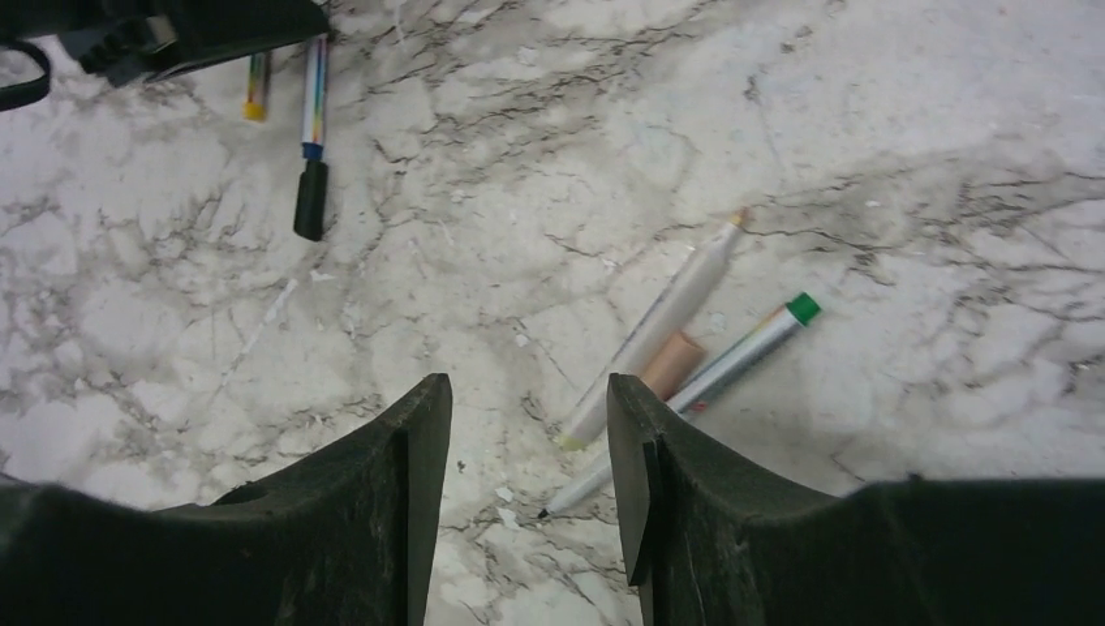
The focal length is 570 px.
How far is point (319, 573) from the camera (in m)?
0.063
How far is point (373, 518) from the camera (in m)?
0.082
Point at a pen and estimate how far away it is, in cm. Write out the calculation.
Pixel: (696, 279)
Edge pixels: (563, 448), (744, 218)
Span in the image = √((744 - 563)² + (448 - 218)²) = 293 px
True span ≈ 11.4 cm
Distance from the camera = focal length · true span / span in the image = 570 · 11.4 / 293 = 22.2 cm
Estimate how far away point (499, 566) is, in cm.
24.7
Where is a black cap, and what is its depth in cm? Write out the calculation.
Pixel: (315, 172)
Edge pixels: (307, 237), (314, 161)
Span in the image = √((314 - 307)² + (237 - 161)²) = 76 px
True span ≈ 4.0 cm
Distance from the camera = focal length · true span / span in the image = 570 · 4.0 / 76 = 30.0 cm
